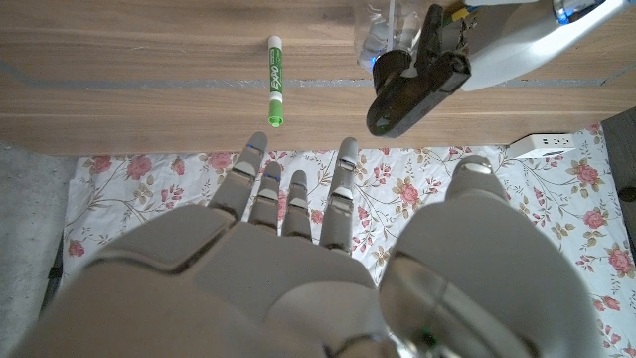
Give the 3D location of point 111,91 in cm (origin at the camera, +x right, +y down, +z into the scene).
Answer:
(-34.7, -14.5, 36.5)

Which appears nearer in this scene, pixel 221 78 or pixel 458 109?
pixel 221 78

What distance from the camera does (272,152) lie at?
0.626 metres

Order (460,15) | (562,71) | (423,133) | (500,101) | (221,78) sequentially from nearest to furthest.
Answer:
1. (460,15)
2. (221,78)
3. (562,71)
4. (500,101)
5. (423,133)

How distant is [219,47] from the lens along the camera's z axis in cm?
30.5

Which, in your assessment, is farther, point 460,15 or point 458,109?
point 458,109

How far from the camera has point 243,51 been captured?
31.5 cm

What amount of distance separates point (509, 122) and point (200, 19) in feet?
2.342

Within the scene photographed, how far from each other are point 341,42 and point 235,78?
177 mm

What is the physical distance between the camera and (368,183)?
644 mm

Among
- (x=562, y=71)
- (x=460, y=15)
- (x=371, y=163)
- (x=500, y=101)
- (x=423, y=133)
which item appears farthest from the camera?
(x=371, y=163)

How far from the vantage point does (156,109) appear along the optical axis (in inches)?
16.38

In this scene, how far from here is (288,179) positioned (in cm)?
61.9

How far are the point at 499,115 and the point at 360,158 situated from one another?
1.154ft

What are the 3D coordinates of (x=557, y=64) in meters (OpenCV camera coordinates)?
(0.417, -0.200, 0.390)

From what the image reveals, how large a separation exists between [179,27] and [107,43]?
10.1 centimetres

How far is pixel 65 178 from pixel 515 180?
127.8cm

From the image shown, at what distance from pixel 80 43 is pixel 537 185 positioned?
108.5 centimetres

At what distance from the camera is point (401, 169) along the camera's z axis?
662 mm

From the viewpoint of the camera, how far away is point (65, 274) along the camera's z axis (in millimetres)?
510

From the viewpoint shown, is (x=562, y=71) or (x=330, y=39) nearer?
(x=330, y=39)

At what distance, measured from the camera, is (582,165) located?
2.362 ft

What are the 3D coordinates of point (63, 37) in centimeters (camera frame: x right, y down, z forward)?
(-32.3, -17.2, 27.6)
